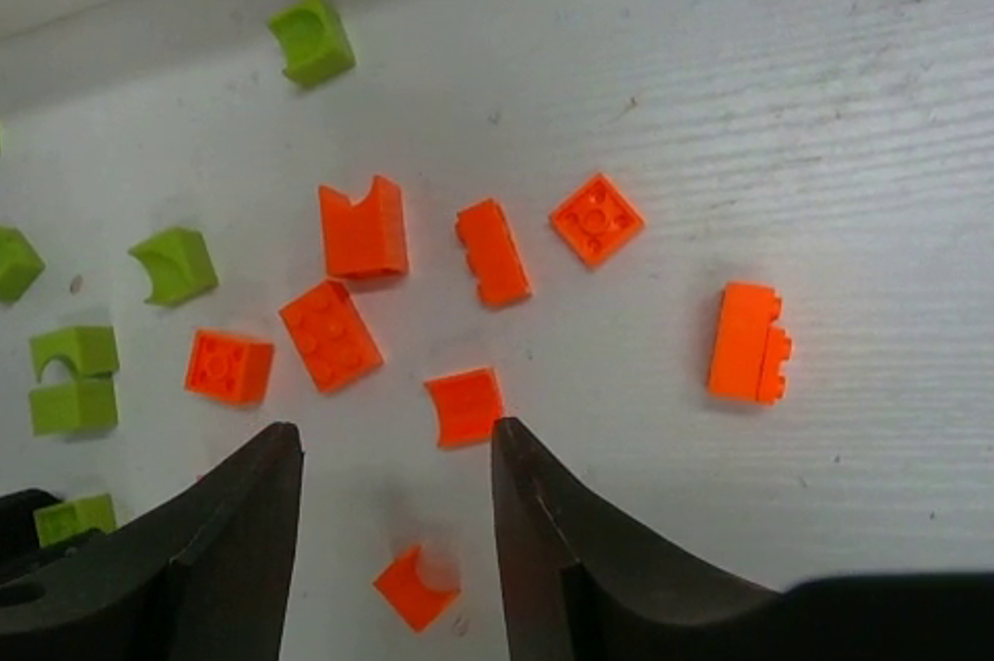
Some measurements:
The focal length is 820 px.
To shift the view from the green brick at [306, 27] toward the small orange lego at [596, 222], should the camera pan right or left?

right

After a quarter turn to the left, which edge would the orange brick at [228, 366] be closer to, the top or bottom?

bottom

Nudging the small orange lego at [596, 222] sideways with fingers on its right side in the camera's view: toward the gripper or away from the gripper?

toward the gripper

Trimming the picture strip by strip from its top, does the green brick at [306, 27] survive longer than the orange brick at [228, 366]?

no

